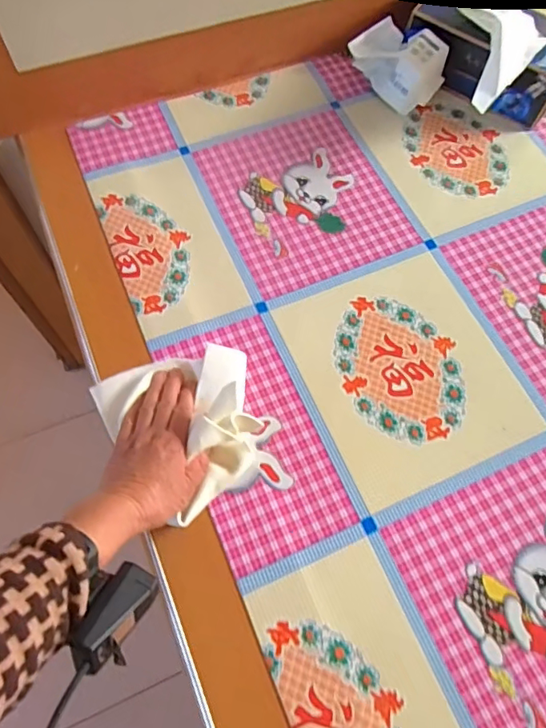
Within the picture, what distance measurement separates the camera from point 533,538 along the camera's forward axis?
0.503 metres

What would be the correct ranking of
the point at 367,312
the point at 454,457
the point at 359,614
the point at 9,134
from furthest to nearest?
the point at 9,134 → the point at 367,312 → the point at 454,457 → the point at 359,614

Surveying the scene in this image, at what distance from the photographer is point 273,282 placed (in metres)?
0.617

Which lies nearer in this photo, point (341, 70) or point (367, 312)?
point (367, 312)

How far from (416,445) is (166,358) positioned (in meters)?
0.285

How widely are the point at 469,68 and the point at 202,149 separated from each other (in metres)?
0.394

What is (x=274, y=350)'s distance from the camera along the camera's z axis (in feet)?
1.899

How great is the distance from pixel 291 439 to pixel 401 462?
0.118m

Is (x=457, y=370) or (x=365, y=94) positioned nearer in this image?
(x=457, y=370)

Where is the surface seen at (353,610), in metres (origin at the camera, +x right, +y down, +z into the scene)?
(0.074, 0.227, 0.471)

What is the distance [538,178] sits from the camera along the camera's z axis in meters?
0.707

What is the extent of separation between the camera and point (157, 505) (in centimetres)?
44.4

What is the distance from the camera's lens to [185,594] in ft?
1.541

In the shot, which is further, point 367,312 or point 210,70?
point 210,70

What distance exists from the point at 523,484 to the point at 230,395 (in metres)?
0.316

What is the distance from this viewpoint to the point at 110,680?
1087mm

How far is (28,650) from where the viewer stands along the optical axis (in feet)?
0.979

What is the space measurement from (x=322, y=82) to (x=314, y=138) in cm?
10.8

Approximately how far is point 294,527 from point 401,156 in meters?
0.524

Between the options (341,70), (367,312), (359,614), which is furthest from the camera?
(341,70)

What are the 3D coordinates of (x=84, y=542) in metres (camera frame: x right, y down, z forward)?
(-0.135, 0.128, 0.364)

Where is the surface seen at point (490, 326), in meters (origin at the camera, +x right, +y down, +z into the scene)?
(0.256, -0.044, 0.600)

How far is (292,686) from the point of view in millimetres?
442
